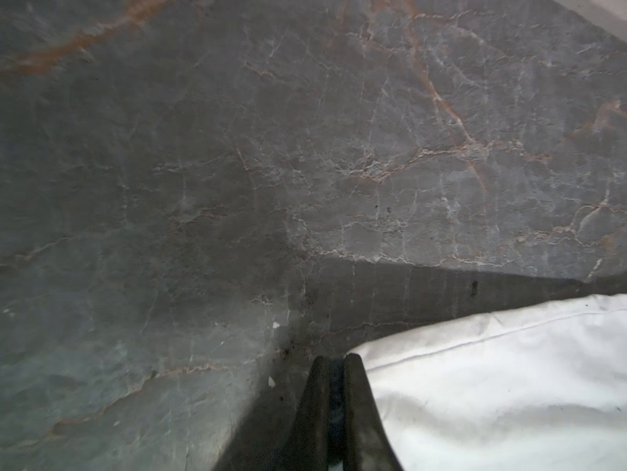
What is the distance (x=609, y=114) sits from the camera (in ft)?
0.525

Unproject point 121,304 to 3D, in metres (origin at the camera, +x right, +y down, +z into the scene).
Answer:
(-0.071, 0.024, 0.106)

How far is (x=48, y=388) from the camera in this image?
10.3 cm

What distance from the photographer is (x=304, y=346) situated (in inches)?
4.81

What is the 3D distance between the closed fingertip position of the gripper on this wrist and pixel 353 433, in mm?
31

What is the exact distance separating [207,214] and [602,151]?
24.9 centimetres

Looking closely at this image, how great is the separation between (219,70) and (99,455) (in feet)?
0.474

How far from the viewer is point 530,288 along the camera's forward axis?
0.149 meters

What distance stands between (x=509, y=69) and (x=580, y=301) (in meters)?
0.148

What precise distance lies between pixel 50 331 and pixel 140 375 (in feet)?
0.107

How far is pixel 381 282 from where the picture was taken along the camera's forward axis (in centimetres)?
12.8

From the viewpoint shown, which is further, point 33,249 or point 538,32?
point 538,32

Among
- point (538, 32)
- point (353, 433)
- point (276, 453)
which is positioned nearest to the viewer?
point (353, 433)

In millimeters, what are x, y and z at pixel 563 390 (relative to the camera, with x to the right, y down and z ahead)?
(159, 92, 155)

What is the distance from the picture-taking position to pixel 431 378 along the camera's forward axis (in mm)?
137

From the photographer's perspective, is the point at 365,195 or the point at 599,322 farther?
the point at 599,322

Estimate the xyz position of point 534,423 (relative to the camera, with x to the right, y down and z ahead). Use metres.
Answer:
(0.132, 0.105, 0.147)

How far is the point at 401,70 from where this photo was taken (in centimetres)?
12.4

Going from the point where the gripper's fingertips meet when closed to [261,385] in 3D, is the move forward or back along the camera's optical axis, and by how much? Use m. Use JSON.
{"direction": "forward", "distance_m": 0.023}

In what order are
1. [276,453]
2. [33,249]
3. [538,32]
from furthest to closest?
[538,32], [276,453], [33,249]

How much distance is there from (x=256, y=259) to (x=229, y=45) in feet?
0.270

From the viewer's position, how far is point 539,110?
0.477 feet

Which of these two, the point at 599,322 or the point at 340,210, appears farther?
the point at 599,322

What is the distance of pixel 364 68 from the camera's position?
121mm

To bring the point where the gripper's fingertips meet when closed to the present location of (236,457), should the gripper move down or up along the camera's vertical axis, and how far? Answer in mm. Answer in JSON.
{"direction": "down", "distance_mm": 41}

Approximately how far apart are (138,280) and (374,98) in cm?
12.3

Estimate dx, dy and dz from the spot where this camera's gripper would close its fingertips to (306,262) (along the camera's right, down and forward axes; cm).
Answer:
(-1.2, -3.7, 2.4)
